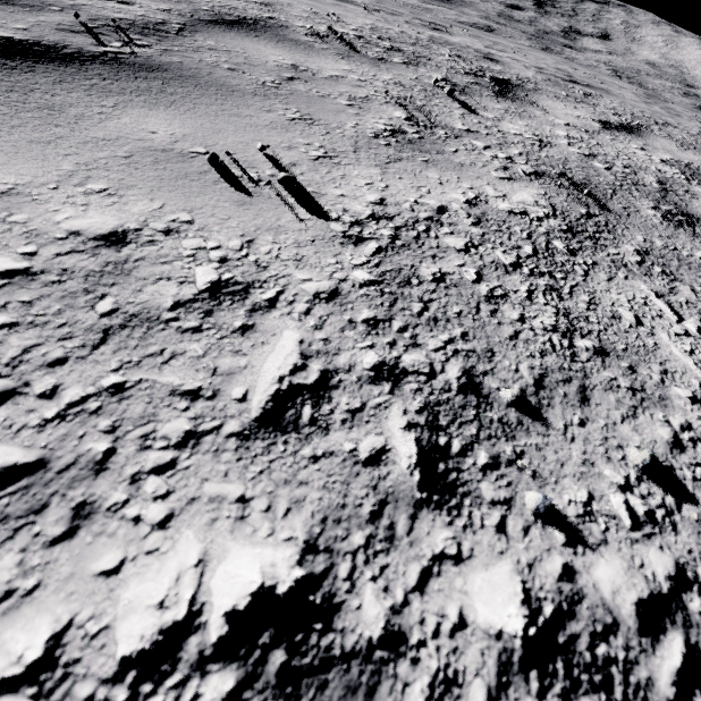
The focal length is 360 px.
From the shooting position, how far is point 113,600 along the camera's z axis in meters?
0.37

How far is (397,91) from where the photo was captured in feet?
7.17

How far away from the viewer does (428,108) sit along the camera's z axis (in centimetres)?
207

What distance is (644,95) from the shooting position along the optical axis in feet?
23.9

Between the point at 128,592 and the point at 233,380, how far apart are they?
288 millimetres

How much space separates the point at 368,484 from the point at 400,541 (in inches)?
3.2

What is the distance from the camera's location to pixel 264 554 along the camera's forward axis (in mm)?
420

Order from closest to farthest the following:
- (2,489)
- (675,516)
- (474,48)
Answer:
(2,489) → (675,516) → (474,48)

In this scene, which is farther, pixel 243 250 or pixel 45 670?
pixel 243 250

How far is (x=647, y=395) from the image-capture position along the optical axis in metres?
0.74

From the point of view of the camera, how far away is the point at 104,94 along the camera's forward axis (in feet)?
4.12

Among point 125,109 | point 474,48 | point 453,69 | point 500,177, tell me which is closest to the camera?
point 125,109

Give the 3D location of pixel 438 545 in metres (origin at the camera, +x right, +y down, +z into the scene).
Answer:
(0.11, 0.25, 0.46)

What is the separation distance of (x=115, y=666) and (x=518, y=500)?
0.51 m

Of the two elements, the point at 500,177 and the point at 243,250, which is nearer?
the point at 243,250

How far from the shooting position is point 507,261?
40.1 inches

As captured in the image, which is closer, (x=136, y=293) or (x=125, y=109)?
(x=136, y=293)

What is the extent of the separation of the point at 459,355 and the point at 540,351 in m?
0.20

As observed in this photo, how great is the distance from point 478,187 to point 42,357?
1395 millimetres

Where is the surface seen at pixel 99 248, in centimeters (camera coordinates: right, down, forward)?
(-49, -20, 72)

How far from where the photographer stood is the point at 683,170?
2306mm

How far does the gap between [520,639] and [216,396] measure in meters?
0.50

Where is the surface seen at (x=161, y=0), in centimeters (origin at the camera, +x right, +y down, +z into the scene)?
(-123, -227, 241)
